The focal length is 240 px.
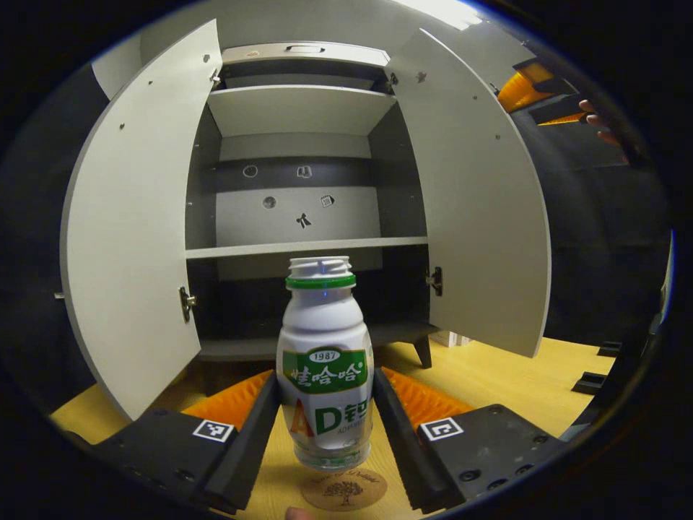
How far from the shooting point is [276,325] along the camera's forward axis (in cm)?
48.9

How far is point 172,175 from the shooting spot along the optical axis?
0.264 metres

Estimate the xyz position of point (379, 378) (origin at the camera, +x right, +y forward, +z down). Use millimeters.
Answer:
(22, 127, 84)

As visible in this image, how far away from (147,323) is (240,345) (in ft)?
0.653

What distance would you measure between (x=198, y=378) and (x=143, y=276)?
373mm

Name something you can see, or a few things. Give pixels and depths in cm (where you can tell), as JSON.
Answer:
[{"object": "grey cabinet", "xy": [298, 217], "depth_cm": 65.1}, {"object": "white bottle", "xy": [325, 360], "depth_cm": 10.7}, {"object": "round wooden coaster", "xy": [343, 490]}]

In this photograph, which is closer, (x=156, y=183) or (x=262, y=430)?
(x=262, y=430)

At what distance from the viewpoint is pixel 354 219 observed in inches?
27.59

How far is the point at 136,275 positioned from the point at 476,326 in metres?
0.481

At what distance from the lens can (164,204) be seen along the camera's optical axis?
25.2cm

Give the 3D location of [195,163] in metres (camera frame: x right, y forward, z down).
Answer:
(-0.318, 0.379, -0.241)

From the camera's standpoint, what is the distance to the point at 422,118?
36.9 cm

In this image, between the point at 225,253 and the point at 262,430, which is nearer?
the point at 262,430

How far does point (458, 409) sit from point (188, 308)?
0.392 metres

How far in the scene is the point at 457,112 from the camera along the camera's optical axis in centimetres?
27.7

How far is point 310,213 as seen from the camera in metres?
0.662

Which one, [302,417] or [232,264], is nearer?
[302,417]

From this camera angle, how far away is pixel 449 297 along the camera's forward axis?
1.251 ft
